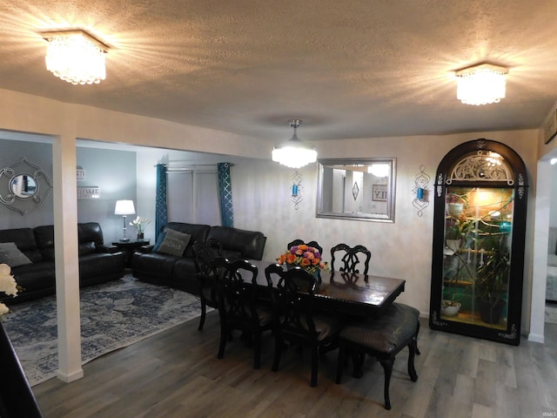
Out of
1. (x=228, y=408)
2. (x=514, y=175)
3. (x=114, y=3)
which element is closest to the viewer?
(x=114, y=3)

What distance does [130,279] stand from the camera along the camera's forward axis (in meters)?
6.46

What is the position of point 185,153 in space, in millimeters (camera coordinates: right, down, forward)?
(-1757, -1047, 7078)

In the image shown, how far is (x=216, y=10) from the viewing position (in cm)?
137

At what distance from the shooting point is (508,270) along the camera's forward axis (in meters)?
4.12

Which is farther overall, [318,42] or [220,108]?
[220,108]

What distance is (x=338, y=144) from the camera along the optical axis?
5199mm

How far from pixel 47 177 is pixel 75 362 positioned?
4024mm

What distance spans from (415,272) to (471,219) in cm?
95

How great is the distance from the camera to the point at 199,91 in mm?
2584

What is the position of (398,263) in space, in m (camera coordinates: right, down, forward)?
(1.56, 0.71, 4.88)

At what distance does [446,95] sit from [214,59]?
162cm

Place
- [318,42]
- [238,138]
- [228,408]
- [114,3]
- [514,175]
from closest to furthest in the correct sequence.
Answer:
1. [114,3]
2. [318,42]
3. [228,408]
4. [514,175]
5. [238,138]

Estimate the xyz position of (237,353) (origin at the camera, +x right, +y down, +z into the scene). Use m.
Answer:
(-0.42, 1.47, 3.78)

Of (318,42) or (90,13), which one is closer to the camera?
(90,13)

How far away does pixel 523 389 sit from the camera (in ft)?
10.3

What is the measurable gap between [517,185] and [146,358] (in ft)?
13.7

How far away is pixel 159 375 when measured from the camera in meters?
3.32

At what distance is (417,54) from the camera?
5.90 ft

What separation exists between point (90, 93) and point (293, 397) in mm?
2790

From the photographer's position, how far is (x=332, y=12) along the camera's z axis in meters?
1.37

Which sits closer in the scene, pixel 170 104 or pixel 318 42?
pixel 318 42

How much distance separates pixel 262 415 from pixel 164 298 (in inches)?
122
